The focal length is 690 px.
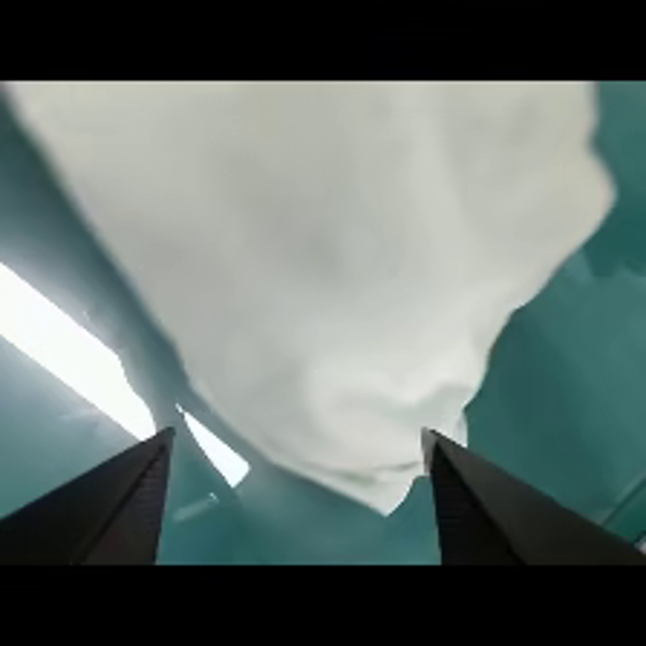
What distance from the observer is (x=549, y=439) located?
0.392 meters

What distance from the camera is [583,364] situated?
15.06 inches

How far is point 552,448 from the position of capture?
0.395 metres

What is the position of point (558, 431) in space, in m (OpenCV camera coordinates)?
(0.145, 0.055, 0.392)

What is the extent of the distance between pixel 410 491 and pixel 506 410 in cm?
6.9

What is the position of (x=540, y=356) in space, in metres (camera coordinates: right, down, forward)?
(0.129, 0.012, 0.373)

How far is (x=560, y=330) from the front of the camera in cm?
37.0

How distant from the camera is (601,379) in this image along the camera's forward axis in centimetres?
38.9

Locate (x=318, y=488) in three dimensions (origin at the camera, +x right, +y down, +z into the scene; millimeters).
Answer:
(9, 81, 361)

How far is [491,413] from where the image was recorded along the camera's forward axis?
0.377 meters

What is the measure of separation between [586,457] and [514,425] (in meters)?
0.056

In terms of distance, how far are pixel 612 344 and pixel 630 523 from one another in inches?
4.72

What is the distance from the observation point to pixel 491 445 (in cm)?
38.5

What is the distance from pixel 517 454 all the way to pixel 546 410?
0.096ft

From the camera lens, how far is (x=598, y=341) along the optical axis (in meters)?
0.380

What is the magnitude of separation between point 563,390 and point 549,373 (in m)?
0.016

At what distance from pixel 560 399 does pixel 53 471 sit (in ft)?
0.881

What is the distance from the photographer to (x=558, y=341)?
37.3 centimetres
